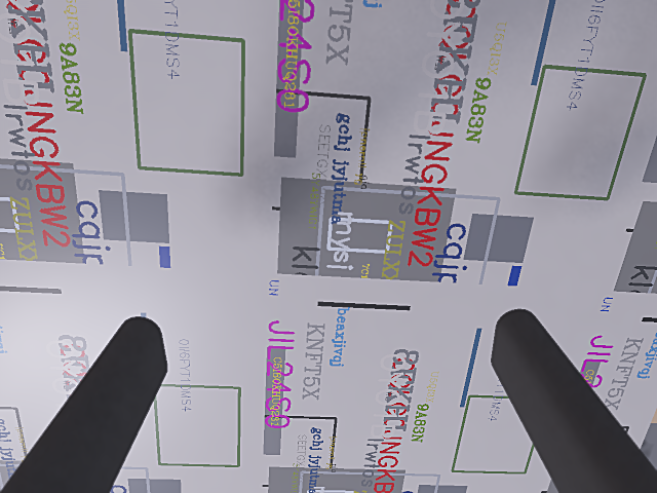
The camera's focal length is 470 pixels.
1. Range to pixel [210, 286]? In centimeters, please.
16.0 cm
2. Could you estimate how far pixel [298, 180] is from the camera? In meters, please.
0.148 m
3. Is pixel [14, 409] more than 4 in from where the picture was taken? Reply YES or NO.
YES
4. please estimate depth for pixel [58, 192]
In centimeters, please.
14.6 cm
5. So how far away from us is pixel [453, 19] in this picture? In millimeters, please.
133 mm
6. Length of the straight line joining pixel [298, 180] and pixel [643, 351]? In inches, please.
5.7 in
